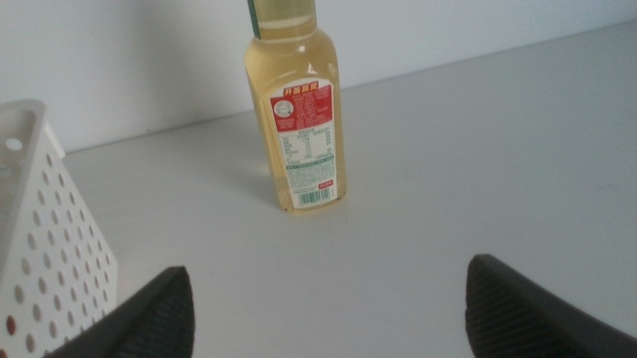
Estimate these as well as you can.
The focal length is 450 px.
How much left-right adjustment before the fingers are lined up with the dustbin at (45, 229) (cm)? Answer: 15 centimeters to the left.
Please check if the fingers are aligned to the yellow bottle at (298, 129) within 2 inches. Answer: Yes.
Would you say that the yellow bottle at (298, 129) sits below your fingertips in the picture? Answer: No.
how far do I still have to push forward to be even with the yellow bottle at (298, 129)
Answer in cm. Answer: 19 centimeters.
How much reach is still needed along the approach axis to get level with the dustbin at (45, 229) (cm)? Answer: 11 centimeters.
